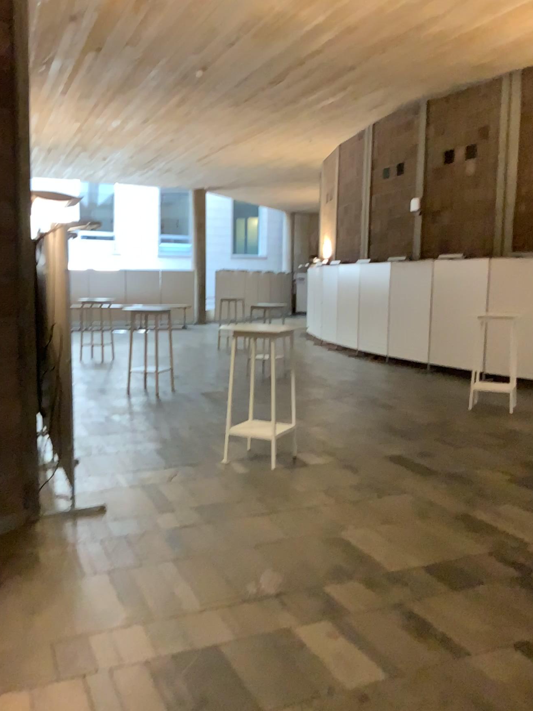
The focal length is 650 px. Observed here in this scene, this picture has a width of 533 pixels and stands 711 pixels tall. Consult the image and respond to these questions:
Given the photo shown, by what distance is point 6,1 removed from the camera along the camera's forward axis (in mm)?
3753

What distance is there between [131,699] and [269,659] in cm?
58

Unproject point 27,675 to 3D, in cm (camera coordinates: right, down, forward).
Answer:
(-94, 126, 258)

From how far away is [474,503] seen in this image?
461 cm

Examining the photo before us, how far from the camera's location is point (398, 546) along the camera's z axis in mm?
3878

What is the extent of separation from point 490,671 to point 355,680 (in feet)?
1.83

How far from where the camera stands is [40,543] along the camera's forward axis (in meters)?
3.83

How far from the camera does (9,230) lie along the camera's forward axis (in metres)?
3.95

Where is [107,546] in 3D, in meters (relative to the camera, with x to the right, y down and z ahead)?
(-0.93, 1.11, 3.80)

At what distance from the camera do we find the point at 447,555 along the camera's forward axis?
3.76 m

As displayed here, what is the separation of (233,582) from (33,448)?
177 cm

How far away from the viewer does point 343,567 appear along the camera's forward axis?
3.57 meters

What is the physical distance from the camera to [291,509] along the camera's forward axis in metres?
4.46

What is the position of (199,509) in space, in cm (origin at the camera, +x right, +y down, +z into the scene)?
(-46, 105, 443)

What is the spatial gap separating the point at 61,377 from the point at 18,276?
802 millimetres

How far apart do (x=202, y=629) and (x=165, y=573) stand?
591 millimetres

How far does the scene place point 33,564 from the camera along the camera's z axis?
140 inches
